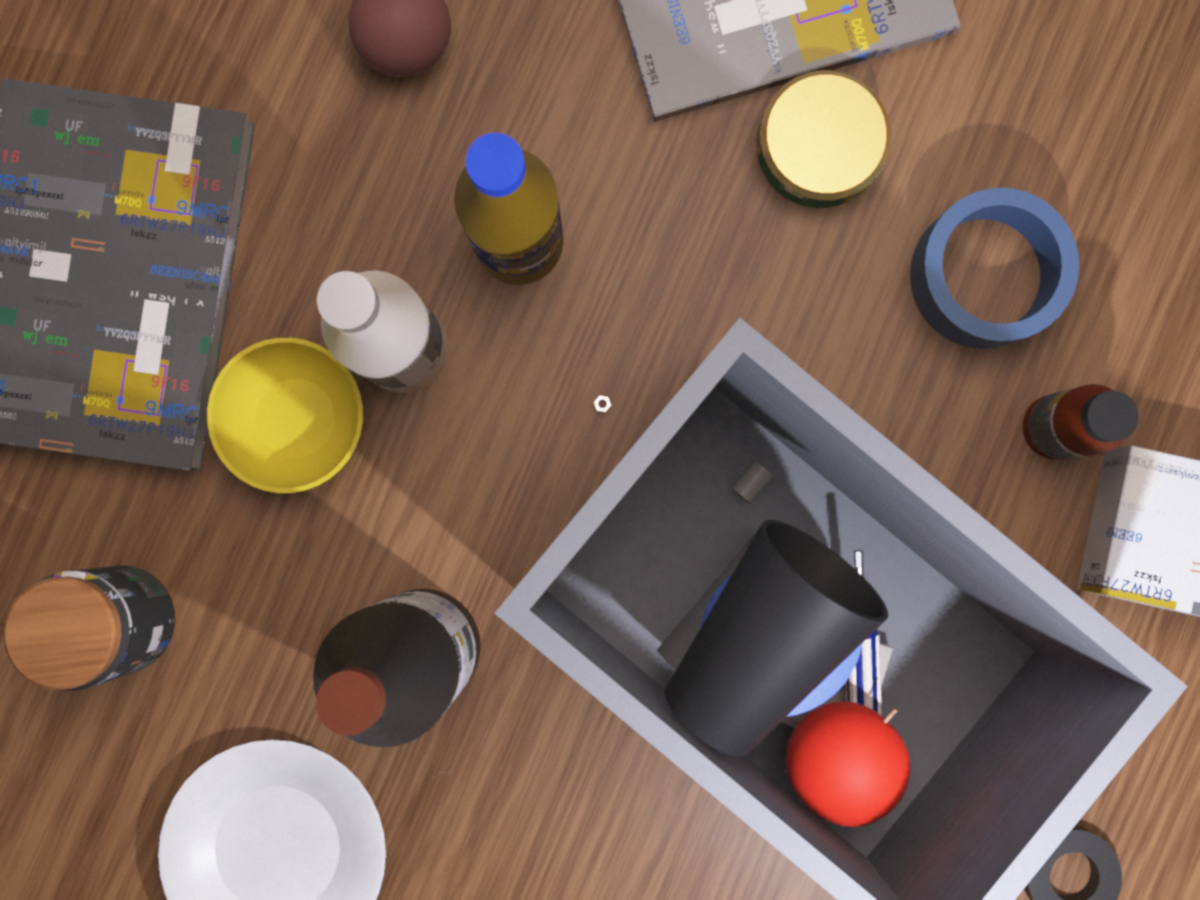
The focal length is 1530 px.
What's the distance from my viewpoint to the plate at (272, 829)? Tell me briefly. It's roughly 1005 millimetres from the lens.
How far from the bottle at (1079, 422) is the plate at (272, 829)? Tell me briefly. About 574 millimetres, straight-line.
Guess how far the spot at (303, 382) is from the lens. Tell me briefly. About 1017 millimetres.
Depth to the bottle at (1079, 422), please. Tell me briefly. I'd estimate 921 millimetres.
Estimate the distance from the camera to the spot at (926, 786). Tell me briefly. The depth is 1003 millimetres.
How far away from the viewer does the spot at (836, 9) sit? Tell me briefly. The spot at (836, 9) sits about 1014 millimetres away.
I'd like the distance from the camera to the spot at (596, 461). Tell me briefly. I'd say 1018 millimetres.
